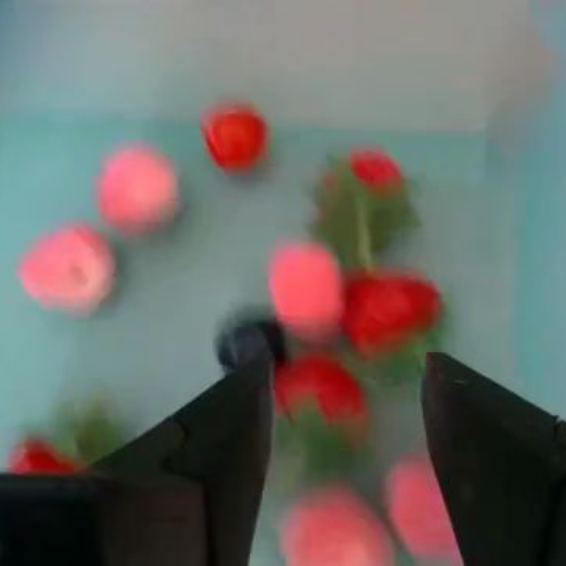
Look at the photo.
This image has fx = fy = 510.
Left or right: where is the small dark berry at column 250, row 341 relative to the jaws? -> left
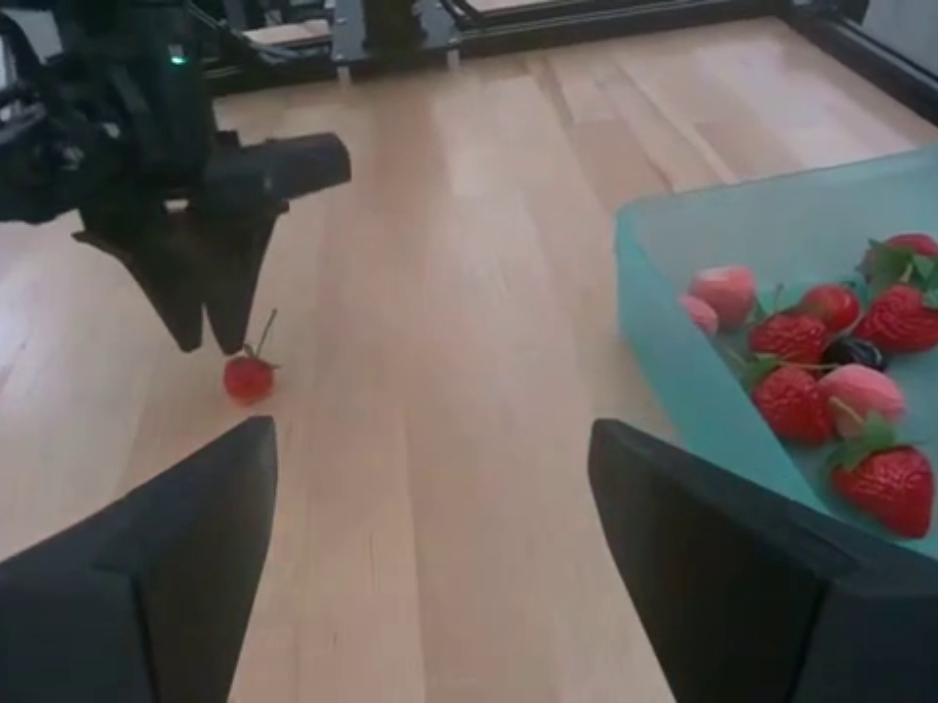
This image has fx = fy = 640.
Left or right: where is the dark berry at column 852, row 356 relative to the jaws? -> right
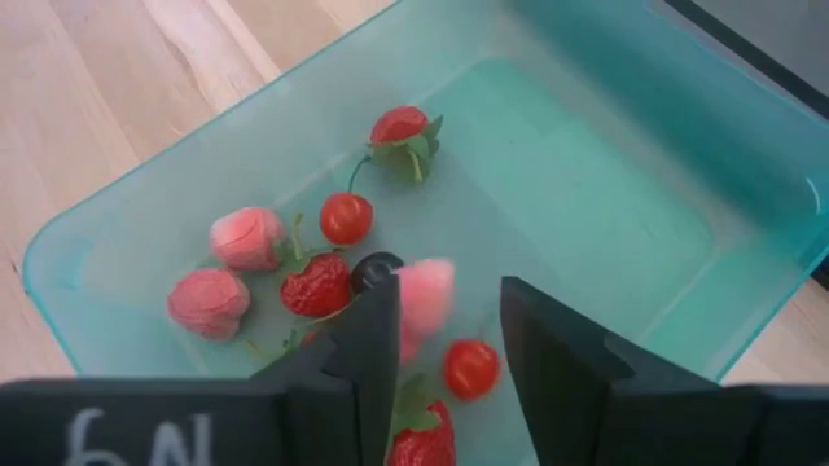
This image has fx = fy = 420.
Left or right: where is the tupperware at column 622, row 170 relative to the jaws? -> right
